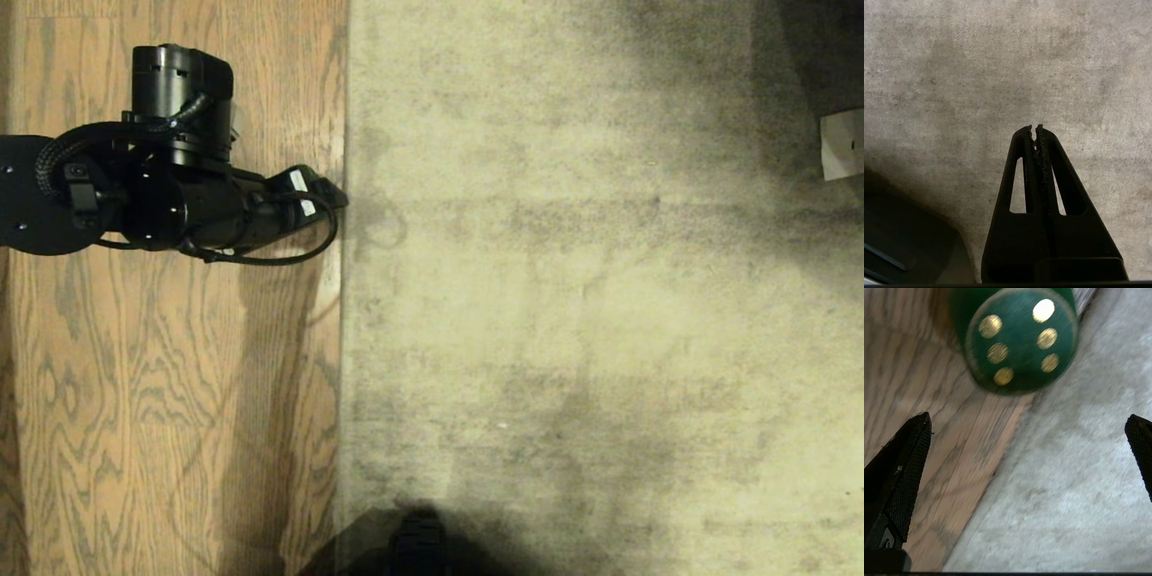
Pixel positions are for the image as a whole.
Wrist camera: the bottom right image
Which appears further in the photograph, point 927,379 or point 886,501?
point 927,379

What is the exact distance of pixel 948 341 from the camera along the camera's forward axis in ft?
0.527

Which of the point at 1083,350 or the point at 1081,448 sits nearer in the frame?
the point at 1083,350

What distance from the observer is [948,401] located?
191 mm

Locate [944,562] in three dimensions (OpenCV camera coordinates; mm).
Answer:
(-84, 170, 339)

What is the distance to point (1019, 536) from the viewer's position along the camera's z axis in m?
0.336

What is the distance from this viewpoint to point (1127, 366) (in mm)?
196

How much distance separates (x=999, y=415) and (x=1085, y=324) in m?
0.088

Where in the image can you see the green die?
(1018, 340)

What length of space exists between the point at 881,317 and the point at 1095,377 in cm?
14.8

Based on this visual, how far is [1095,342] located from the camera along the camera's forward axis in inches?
7.04

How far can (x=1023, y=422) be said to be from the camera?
21.3 cm

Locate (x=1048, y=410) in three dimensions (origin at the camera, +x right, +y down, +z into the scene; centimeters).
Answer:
(3.2, -1.7, 21.0)

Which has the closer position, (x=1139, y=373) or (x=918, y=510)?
(x=1139, y=373)

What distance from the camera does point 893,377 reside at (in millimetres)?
172

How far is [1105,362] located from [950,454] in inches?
5.62

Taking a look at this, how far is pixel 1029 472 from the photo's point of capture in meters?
0.255

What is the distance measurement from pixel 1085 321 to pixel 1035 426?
8.7 centimetres
